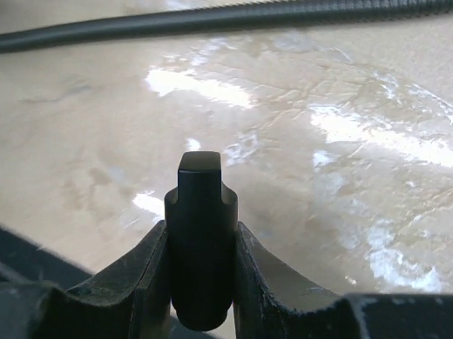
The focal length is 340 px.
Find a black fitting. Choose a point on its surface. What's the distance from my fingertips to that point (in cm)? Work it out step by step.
Where the fingertips would meet: pixel (202, 229), depth ≈ 14.9 cm
Black fitting: pixel (201, 208), depth ≈ 10.8 cm
Ahead = object depth − fingertip depth = 10.8 − 14.9 = -4.1 cm
Right of the fingertips ≈ 0.0 cm
Down from the fingertips ≈ -1.2 cm
Distance = √(ahead² + right² + down²) = √((-4.1)² + 0.0² + (-1.2)²) = 4.3 cm
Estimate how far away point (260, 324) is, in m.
0.067
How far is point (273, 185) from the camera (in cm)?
19.9
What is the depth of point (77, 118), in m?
0.246
